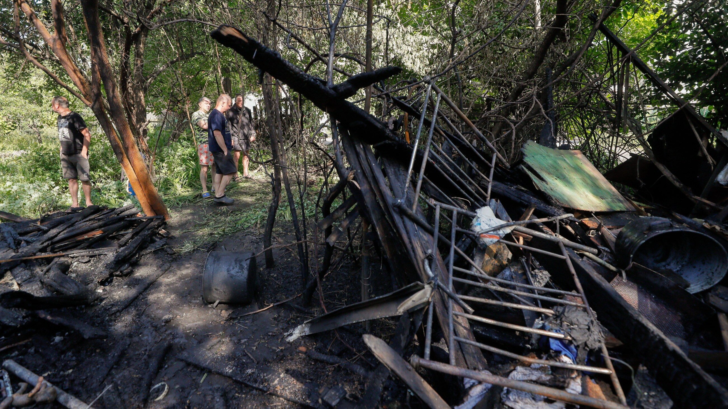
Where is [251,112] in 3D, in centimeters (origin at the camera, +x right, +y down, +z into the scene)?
(-346, -283, 1046)

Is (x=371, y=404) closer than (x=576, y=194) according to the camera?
Yes

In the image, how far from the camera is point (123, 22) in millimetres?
6836

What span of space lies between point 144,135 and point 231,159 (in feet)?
12.6

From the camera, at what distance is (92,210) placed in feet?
17.4

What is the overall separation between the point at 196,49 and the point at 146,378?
32.7ft

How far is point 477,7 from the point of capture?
568 centimetres

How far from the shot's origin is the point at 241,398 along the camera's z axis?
2.58m

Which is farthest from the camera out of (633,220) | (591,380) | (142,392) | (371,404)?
(633,220)

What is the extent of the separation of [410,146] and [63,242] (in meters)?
4.74

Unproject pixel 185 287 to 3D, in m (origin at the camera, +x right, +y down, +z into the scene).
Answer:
(-2.12, 0.99, 4.02)

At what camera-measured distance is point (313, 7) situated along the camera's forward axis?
5.75 meters

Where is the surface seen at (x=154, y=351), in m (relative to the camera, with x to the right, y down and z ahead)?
(-1.86, 1.30, 3.01)

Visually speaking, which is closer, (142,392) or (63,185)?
(142,392)

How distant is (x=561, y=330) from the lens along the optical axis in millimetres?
1997

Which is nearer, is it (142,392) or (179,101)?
(142,392)

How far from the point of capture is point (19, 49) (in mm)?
5523

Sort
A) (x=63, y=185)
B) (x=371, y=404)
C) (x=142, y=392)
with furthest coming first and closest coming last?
(x=63, y=185) > (x=142, y=392) > (x=371, y=404)

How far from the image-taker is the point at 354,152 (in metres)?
2.93

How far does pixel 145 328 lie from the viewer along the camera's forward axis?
333 centimetres

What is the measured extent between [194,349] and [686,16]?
22.9 feet

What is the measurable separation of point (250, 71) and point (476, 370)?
1065 centimetres

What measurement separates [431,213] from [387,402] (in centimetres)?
179
